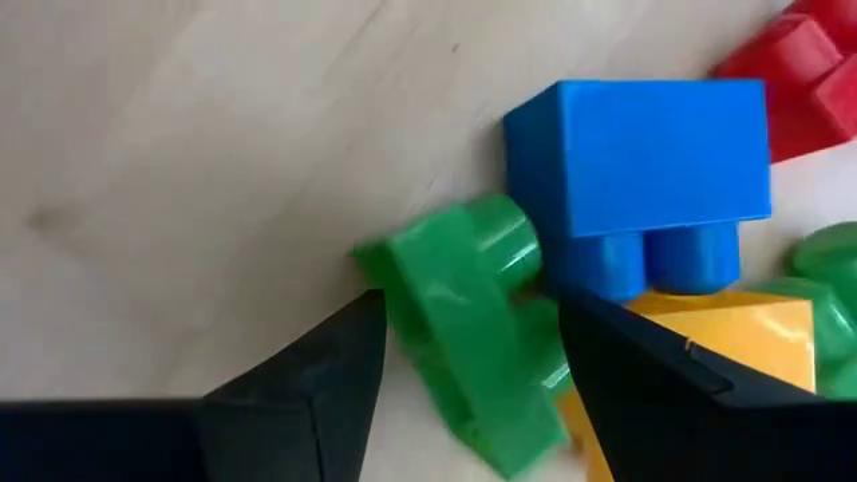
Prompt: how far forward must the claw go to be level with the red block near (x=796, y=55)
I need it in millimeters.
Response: About 46 mm.

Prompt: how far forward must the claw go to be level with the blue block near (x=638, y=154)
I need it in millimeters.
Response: About 13 mm.

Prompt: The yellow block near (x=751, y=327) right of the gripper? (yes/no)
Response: yes

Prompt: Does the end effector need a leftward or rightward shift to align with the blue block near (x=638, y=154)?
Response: Right, I think.

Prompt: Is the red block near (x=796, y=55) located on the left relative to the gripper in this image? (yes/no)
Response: no

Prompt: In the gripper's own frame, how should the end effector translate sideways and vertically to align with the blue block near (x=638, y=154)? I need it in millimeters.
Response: You'd move 42 mm to the right and 38 mm up.

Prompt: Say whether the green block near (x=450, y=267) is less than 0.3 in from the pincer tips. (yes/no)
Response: no

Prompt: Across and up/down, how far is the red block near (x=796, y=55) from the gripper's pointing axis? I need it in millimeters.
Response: To line the gripper up with the red block near (x=796, y=55) in its own frame, it should move 101 mm to the right and 62 mm up.

